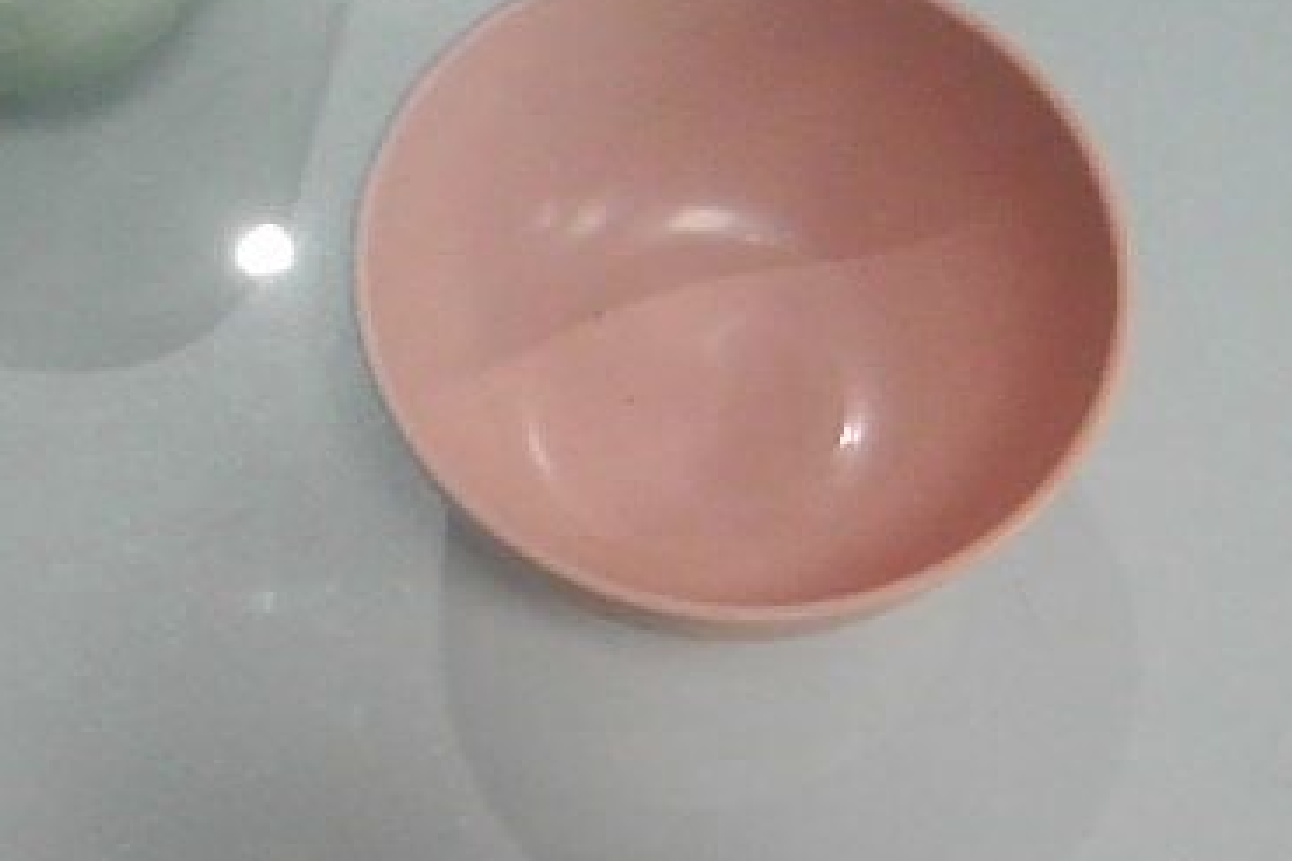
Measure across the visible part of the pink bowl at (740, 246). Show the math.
Physical size: about 13.5 cm
Edges: (358, 283), (1118, 283)
Size in pixels = 1118 - 358 = 760 px
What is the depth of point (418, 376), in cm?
30.6
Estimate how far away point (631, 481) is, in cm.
33.9
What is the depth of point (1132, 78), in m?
0.386
